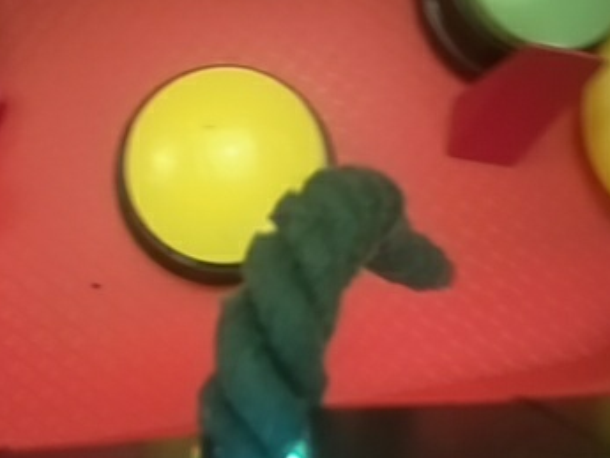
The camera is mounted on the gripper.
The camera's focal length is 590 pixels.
Input: What's the depth to pixel 345,133? No need to be exact.
Output: 10 inches
Input: the depth at pixel 472,128? No need to be exact.
Output: 10 inches
Input: From where this photo was taken, how far away is pixel 179,62? No need to be exact.
Output: 10 inches
Input: Pixel 133,98 to pixel 179,62, how far? No need to be exact.
Output: 1 inch
Input: i need the depth for pixel 419,129
No need to be exact.
Output: 10 inches
Input: Give me the range from the camera to pixel 133,98. No need to be exact.
Output: 10 inches
Input: please estimate depth for pixel 377,336
No need to be exact.
Output: 10 inches
Input: Report the depth value at pixel 503,251. No need to be exact.
Output: 10 inches
